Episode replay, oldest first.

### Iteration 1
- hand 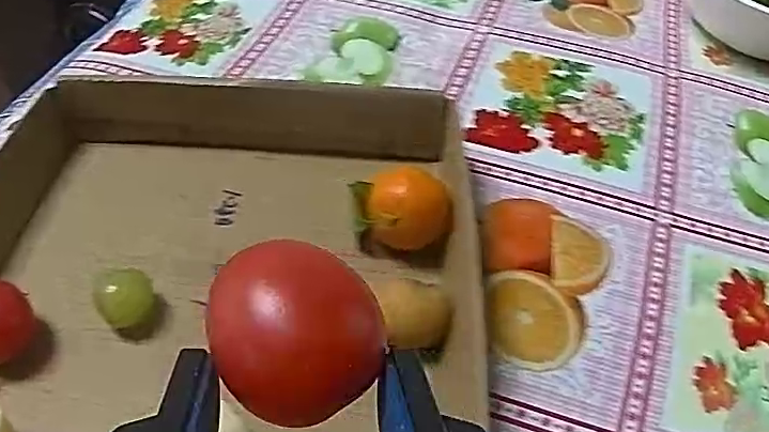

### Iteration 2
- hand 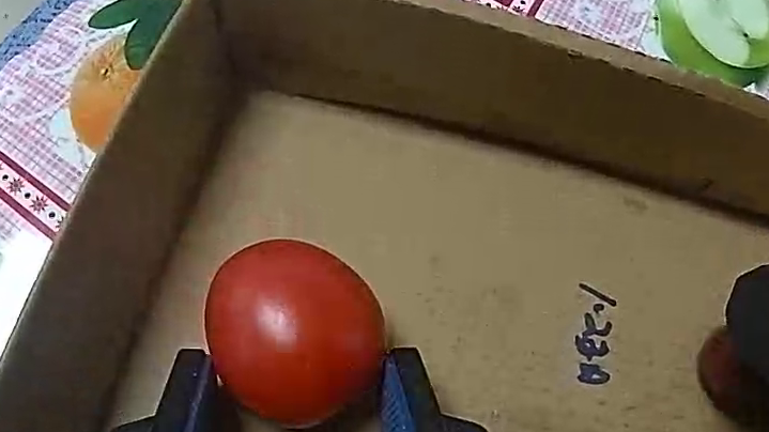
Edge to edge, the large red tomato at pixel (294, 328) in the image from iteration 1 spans 3.1 centimetres.
